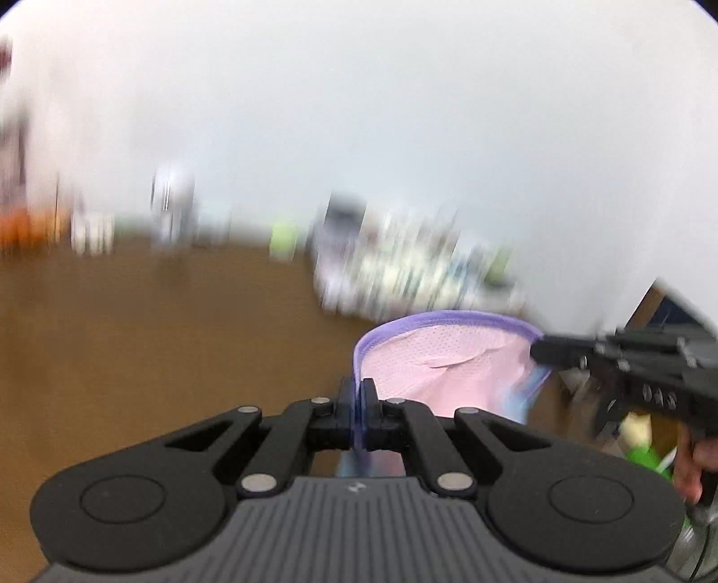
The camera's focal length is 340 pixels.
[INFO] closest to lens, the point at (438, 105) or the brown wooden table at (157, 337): brown wooden table at (157, 337)
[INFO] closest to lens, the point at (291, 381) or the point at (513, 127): point at (291, 381)
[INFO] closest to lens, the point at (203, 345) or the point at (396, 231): point at (203, 345)
